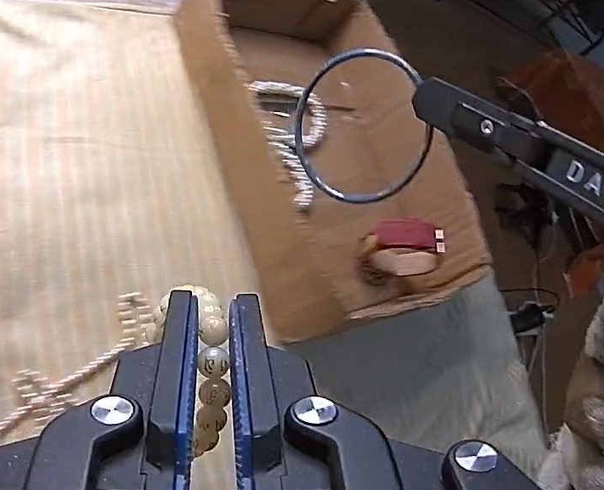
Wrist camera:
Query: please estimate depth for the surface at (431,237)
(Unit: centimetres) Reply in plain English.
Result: The camera is separated from the surface at (431,237) by 33.9 cm.
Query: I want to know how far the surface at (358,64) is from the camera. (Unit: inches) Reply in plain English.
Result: Relative to the camera, the surface at (358,64) sits at a depth of 17.5 in.
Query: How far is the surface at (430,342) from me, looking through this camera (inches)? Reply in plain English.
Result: Relative to the camera, the surface at (430,342) sits at a depth of 15.6 in.
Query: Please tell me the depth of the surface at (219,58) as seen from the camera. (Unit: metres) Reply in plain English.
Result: In camera coordinates, the surface at (219,58) has a depth of 0.303 m.
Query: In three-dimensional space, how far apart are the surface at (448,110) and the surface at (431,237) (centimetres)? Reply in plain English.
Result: The segment joining the surface at (448,110) and the surface at (431,237) has a length of 14.8 cm.
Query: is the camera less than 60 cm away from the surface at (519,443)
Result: Yep
